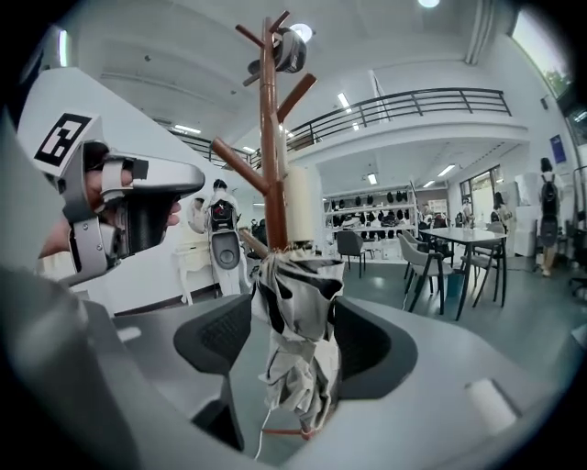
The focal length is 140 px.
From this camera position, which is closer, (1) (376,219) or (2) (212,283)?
(2) (212,283)

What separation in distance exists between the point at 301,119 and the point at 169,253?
17.576 ft

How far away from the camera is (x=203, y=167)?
2.035 metres

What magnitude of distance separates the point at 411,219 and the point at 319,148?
251.7cm

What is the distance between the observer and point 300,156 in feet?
10.551

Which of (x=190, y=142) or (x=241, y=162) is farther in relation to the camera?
(x=190, y=142)

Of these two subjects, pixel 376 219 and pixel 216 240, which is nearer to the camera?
pixel 216 240

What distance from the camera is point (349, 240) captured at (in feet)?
6.360

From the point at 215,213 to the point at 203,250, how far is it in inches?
25.77

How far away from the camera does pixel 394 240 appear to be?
8.461 feet

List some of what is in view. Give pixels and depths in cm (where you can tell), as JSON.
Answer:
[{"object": "tall brown wooden coat rack", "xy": [268, 138]}, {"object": "folded black-and-white umbrella", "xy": [298, 330], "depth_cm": 8.3}, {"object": "dark hat", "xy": [292, 50]}]

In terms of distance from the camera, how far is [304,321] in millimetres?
82

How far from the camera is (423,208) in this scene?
14.596 feet

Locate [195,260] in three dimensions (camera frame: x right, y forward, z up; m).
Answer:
(-1.338, 1.635, -0.396)

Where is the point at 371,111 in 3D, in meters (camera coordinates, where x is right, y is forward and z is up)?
(1.765, 2.334, 2.728)

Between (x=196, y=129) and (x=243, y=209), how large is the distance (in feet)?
13.230

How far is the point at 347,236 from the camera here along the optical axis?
1.958m

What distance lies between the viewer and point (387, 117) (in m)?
2.166
